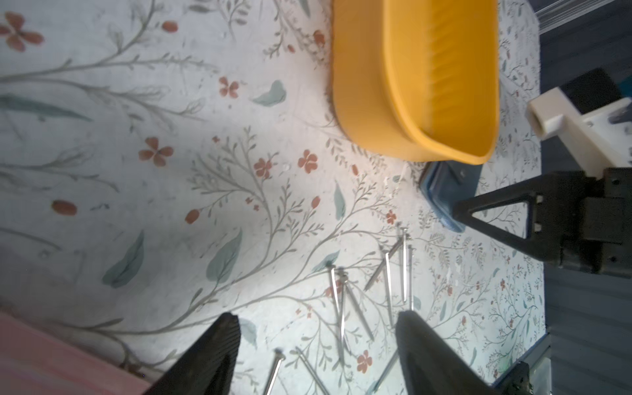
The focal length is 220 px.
From the fingertips, how far forward (along the gripper axis) is the storage box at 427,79? (in centimetres) Format: JSON
Answer: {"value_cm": 21.6}
From the fingertips, how far forward (along the gripper axis) is the blue snap wallet? (in centimetres) Format: JSON
Answer: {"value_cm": 16.0}
From the fingertips, how far forward (along the gripper axis) is the nails? (in centimetres) Format: JSON
Answer: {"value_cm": 9.1}
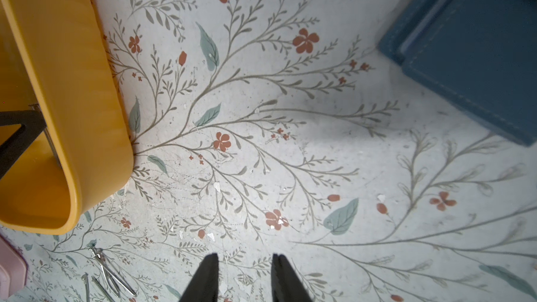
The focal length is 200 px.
From the fingertips, how far forward (along the gripper axis) is the loose nails at 98,255? (in centimetres) Format: JSON
Answer: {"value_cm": 11.7}
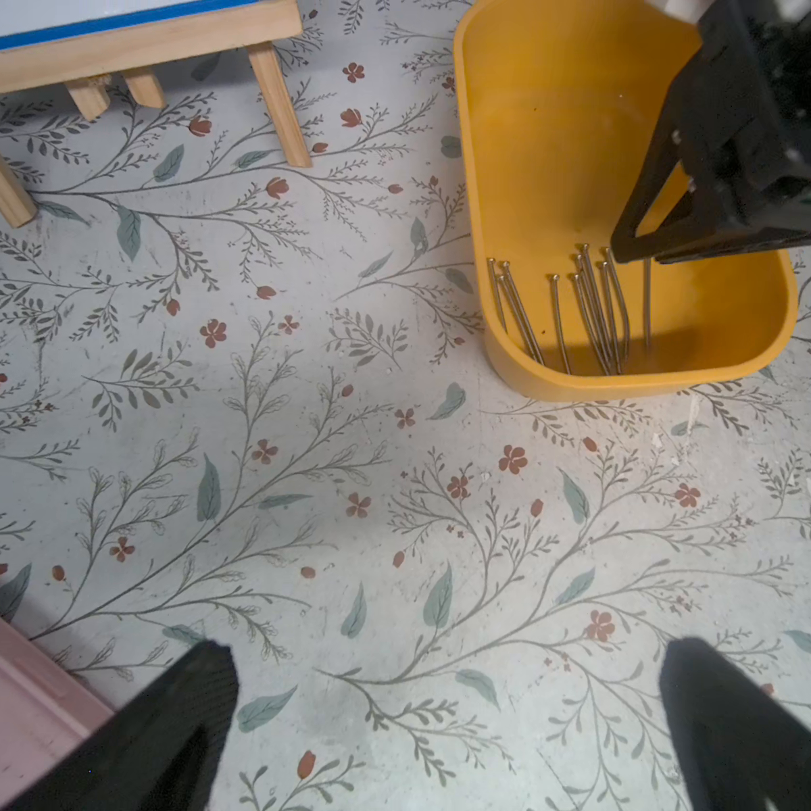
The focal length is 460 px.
From the fingertips, how far forward (along the gripper axis) is the nails at 558,320? (in centimetres) Format: JSON
Answer: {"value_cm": 21.9}
